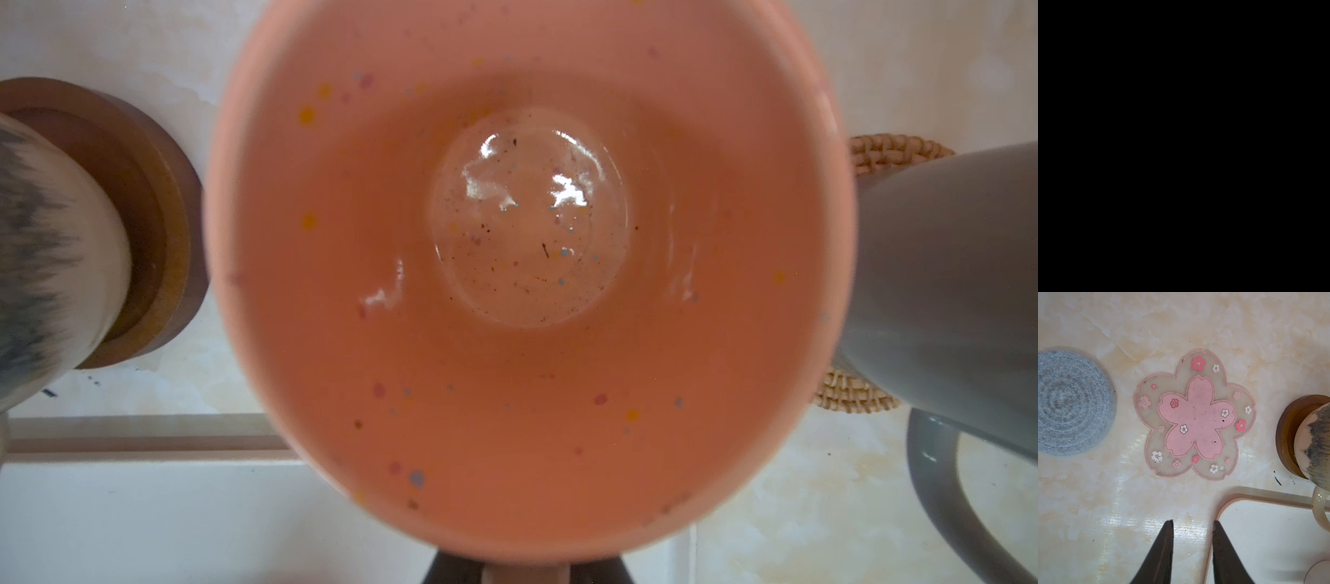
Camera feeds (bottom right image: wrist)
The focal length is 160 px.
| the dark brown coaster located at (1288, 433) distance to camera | 0.209 meters. |
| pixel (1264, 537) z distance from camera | 0.227 meters. |
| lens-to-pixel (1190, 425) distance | 0.206 meters. |
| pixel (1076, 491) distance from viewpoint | 0.200 meters. |
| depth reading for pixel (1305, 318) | 0.211 meters. |
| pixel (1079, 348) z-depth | 0.189 meters. |
